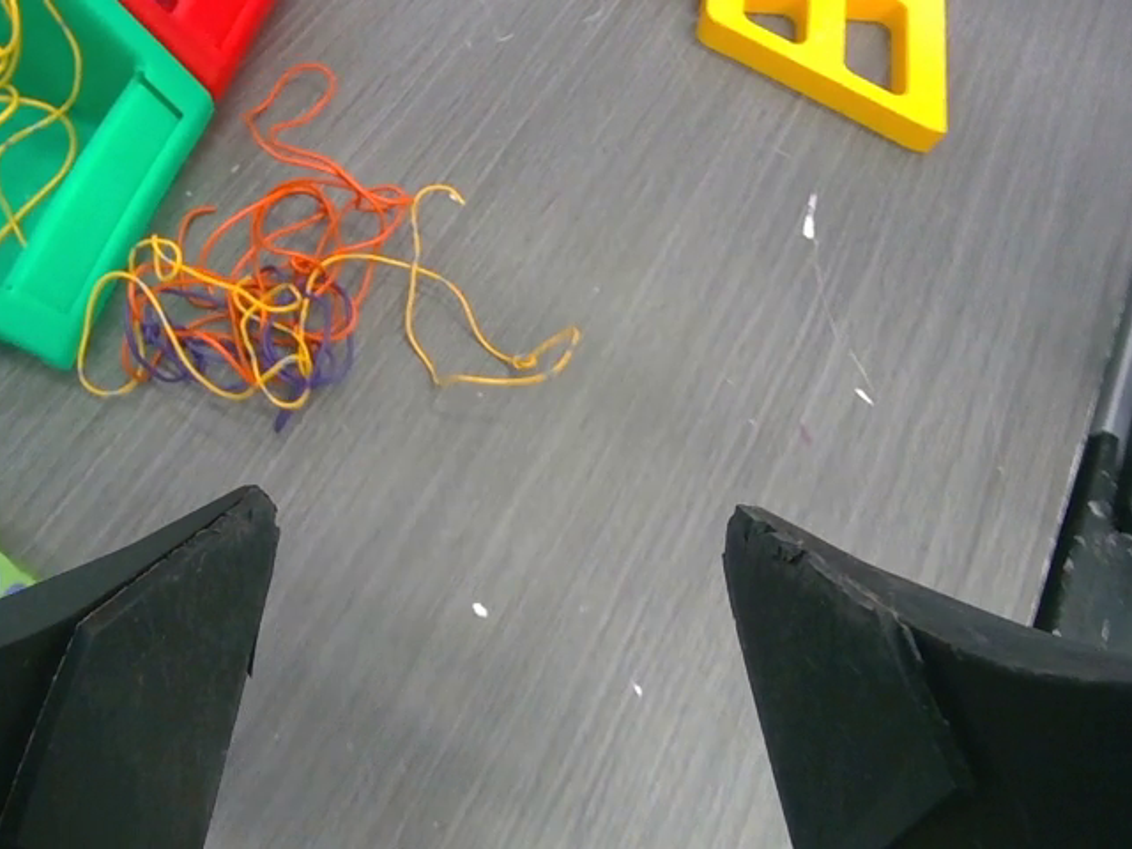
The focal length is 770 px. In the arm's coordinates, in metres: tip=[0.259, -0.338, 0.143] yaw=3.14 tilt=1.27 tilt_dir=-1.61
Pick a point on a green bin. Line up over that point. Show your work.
Green bin: pixel (92, 248)
Where the gripper would land: (459, 620)
Gap right in the picture ≈ -0.130 m
Gap up in the picture ≈ 0.114 m
Picture right, in the arm's axes = (cos(yaw), sin(yaw)) = (cos(3.14), sin(3.14)) = (-1.000, 0.002)
Picture up, in the arm's axes = (-sin(yaw), cos(yaw)) = (-0.002, -1.000)
Move = gap right × picture right + gap up × picture up = -0.130 × (-1.000, 0.002) + 0.114 × (-0.002, -1.000) = (0.130, -0.114) m
Target = tip + move = (0.259, -0.338) + (0.130, -0.114) = (0.389, -0.452) m
Length of the move = √(0.130² + (-0.114)²) = 0.173 m
Lined up already (within 0.02 m)? 0.173 ≥ 0.02, so no
